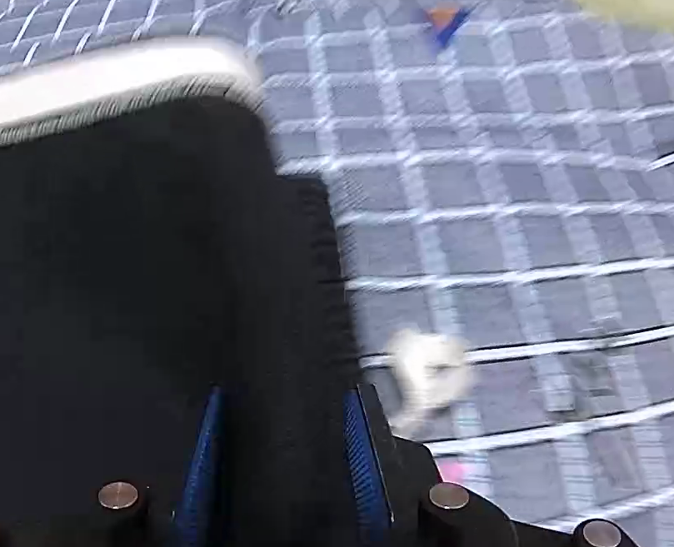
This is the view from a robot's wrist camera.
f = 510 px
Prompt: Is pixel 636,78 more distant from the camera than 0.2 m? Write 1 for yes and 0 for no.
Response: 1

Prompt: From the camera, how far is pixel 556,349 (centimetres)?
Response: The depth is 21.4 cm.

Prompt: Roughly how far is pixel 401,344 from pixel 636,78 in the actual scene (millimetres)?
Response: approx 261 mm

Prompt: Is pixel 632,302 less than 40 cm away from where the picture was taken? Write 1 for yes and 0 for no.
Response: 1

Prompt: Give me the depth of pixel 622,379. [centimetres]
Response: Somewhere near 20.6 cm.

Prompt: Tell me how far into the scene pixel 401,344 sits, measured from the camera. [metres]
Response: It's about 0.213 m away.

